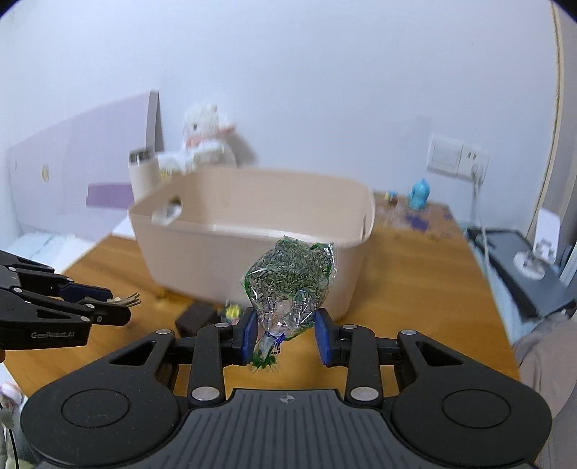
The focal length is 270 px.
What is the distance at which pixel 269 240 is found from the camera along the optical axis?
236 millimetres

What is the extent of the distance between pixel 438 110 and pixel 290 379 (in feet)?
2.155

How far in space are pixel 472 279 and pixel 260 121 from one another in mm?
615

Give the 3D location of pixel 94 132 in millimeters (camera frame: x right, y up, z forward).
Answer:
(-696, 437, 702)

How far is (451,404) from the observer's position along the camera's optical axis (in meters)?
0.047

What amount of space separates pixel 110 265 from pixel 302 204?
34.9 cm

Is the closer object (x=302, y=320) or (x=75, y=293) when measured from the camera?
(x=302, y=320)

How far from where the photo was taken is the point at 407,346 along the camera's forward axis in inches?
3.15

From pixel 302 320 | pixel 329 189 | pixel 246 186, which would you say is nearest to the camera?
pixel 302 320

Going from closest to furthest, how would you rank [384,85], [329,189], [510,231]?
[329,189] < [384,85] < [510,231]

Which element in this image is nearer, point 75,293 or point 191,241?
point 75,293

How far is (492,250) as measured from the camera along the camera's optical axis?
50.8 cm

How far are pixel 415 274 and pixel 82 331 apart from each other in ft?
1.373

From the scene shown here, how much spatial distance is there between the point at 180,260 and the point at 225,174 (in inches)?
7.97

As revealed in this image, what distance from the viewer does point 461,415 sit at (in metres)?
0.043

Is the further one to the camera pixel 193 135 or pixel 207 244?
pixel 193 135

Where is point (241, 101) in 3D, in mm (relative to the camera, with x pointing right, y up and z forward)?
(-126, 409, 629)

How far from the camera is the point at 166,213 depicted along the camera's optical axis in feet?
1.341

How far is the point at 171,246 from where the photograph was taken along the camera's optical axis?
0.907ft

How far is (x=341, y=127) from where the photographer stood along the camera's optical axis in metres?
0.611

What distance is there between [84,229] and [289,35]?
1.044 meters

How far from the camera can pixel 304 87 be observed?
0.575 m

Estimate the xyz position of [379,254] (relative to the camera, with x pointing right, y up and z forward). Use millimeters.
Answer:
(151, 0, 432)
